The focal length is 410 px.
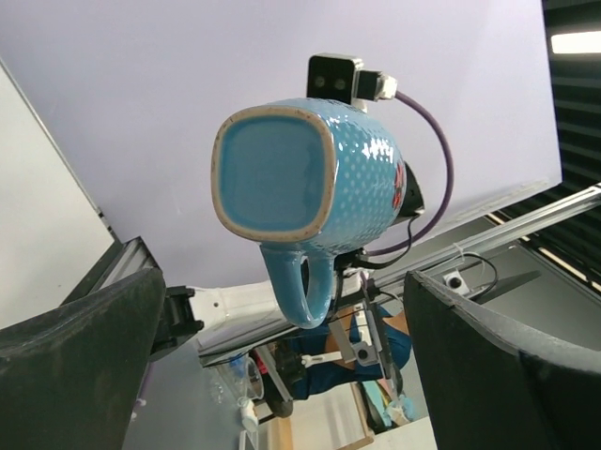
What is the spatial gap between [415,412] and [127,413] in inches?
113.95

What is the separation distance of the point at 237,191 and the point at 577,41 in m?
2.694

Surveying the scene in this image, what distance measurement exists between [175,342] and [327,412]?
252.0 cm

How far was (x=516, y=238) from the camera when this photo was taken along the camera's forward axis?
32.53 inches

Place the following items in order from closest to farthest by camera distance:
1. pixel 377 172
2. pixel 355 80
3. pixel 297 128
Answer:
pixel 297 128 < pixel 377 172 < pixel 355 80

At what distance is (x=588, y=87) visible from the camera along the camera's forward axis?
95.15 inches

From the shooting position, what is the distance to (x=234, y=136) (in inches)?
6.01

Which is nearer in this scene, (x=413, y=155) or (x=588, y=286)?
(x=413, y=155)

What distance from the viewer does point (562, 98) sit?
2608 millimetres

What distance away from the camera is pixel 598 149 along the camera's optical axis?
8.246ft

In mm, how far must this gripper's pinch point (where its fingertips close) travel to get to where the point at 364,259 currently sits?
309

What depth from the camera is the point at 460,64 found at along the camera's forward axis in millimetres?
789

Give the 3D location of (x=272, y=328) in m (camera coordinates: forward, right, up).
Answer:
(0.874, -0.060, -0.224)

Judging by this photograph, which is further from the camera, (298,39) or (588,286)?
(588,286)

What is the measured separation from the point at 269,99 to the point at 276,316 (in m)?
0.391

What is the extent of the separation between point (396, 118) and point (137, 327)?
0.770m

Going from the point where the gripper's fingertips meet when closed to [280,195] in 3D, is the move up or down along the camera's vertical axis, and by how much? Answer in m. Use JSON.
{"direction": "up", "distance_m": 0.030}

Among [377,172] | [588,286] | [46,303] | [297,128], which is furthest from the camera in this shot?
[588,286]

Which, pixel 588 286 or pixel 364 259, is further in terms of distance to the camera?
pixel 588 286

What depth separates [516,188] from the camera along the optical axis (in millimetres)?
915

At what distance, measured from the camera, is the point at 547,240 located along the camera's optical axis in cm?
352.7

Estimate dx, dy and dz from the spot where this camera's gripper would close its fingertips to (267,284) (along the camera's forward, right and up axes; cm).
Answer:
(47.9, -4.5, -7.3)

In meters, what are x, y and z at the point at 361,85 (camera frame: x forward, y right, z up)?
(0.345, 0.051, 0.118)

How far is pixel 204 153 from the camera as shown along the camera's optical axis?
2.513ft

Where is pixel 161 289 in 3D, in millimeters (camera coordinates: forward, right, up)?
(147, -50, -23)

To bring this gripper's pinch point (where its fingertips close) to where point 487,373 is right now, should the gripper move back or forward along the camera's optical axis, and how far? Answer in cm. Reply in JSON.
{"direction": "back", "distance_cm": 6.6}

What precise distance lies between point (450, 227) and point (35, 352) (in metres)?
0.936
